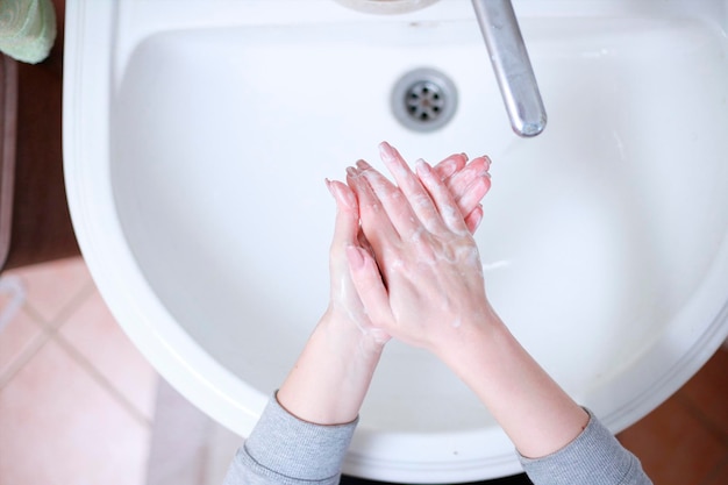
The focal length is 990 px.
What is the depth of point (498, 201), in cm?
103.3
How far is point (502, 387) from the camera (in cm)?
86.6
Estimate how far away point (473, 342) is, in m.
0.867
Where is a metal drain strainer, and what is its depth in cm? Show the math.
Location: (423, 100)
Endpoints: (392, 105), (456, 94)
Span in pixels = sqrt((456 - 392)^2 + (105 - 94)^2) = 65 px
Physical span ≈ 6.8 cm
Depth = focal length * physical span / span in pixels = 990 * 6.8 / 65 = 103.6 cm
